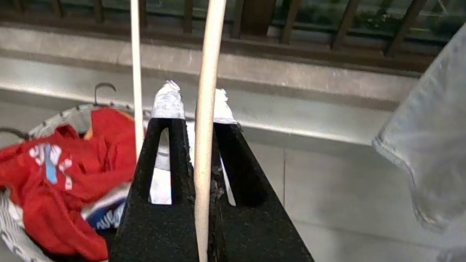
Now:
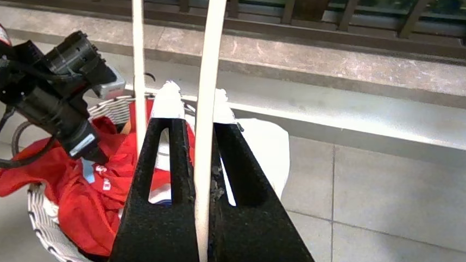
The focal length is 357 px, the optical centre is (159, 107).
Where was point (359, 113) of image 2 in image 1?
[304, 119]
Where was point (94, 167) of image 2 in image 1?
[57, 169]
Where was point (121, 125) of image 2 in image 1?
[84, 132]
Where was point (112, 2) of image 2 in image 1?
[75, 20]
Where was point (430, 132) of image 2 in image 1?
[364, 134]
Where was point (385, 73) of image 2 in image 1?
[322, 81]
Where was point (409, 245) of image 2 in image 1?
[349, 236]
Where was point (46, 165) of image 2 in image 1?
[12, 170]
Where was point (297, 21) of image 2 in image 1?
[245, 36]
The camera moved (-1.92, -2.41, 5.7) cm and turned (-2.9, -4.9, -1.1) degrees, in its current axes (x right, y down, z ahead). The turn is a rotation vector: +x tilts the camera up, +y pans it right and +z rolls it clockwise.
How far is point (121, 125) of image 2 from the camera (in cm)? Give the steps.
In image 1: (84, 132)
Lens distortion: small
With the camera's turn undone = (84, 132) rotated by (2.9, 4.9, 1.1) degrees = (115, 113)
Disparity in y = 113 - 125 = -12 px
Pixels from centre = 113 - 107 = 6 px
Depth = (focal length * move down - pixels from centre * move ahead) / disparity = (357 * (-2.41) - 6 * 5.7) / (-12) = (-860.37 - 34.2) / (-12) = -894.57 / (-12) = 74.5 cm
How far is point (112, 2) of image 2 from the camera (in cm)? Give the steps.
In image 1: (75, 20)
Lens distortion: small
With the camera's turn undone = (75, 20) rotated by (2.9, 4.9, 1.1) degrees = (108, 1)
Disparity in x = 108 - 112 = -4 px, too small to triangulate
Depth ≈ 96.3 cm
